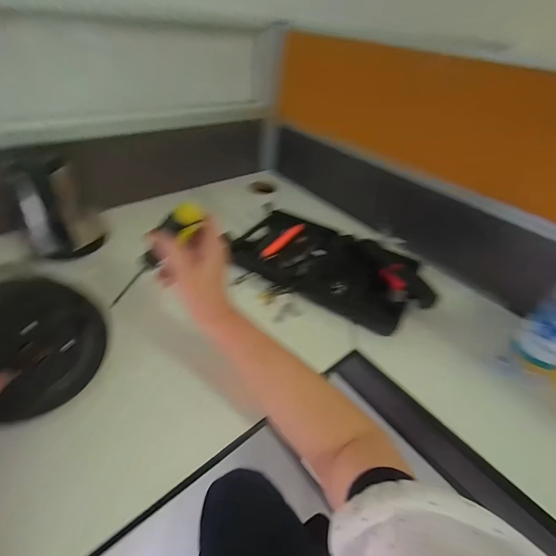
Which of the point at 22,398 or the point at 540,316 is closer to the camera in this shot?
the point at 22,398

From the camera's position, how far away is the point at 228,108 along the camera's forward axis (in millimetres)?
708

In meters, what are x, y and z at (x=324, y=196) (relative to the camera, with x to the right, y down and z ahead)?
(0.118, -0.208, 0.771)

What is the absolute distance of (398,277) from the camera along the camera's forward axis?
50.8 cm

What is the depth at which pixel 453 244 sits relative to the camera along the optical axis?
22.84 inches

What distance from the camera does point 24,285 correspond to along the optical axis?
0.990ft

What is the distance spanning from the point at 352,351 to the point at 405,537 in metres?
0.260

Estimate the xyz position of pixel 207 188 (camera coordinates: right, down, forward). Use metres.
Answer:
(-0.173, -0.220, 0.741)

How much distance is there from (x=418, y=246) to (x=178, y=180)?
0.548 metres

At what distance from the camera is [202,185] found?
2.411ft

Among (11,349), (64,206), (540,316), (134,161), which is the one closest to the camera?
(11,349)

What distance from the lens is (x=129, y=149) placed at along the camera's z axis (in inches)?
22.33

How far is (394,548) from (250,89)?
835 mm

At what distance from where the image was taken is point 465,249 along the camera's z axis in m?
0.559

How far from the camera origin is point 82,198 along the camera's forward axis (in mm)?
530

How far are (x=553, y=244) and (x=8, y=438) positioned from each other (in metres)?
0.686

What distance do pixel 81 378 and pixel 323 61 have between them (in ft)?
2.499

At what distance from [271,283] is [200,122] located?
424 millimetres

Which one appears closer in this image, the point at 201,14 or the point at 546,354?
the point at 546,354

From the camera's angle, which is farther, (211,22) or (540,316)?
(211,22)

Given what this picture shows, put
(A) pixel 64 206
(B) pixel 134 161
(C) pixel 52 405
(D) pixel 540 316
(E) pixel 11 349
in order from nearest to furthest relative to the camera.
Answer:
(E) pixel 11 349 → (C) pixel 52 405 → (D) pixel 540 316 → (A) pixel 64 206 → (B) pixel 134 161

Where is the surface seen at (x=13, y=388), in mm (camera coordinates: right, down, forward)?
(-266, 111, 304)

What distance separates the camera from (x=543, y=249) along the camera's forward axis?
0.421m
